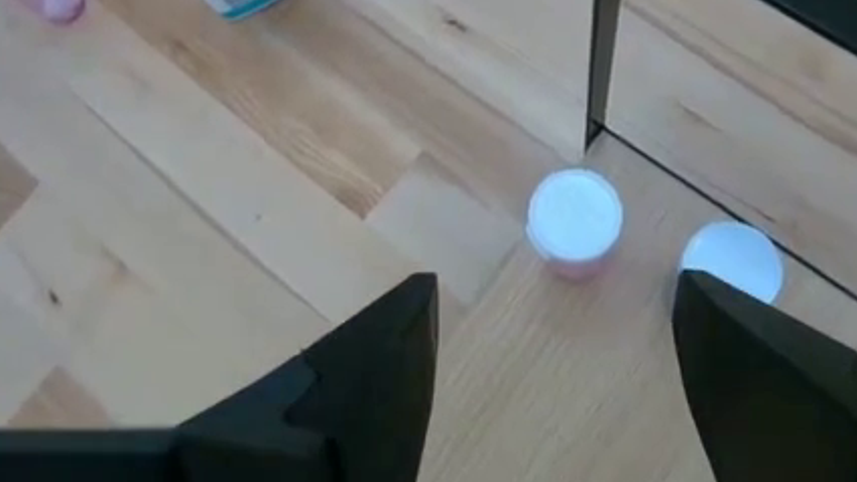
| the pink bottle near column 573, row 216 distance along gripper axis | 7.1 cm. |
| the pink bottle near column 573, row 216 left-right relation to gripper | Right. |
